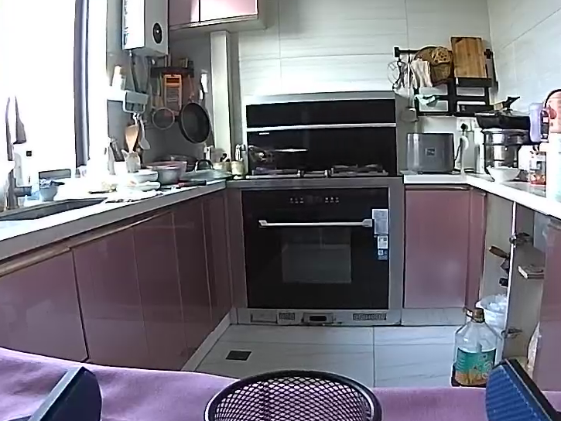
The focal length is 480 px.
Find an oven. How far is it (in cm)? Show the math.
Position in the image: (319, 244)
Edge pixels: (238, 250), (402, 250)
Apparent size = 402 - 238 = 164 px
Real size ≈ 83.6 cm
Depth = focal length * real size / apparent size = 480 * 83.6 / 164 = 244.7 cm
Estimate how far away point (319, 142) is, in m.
2.679
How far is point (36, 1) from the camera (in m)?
1.759
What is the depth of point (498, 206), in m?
1.835
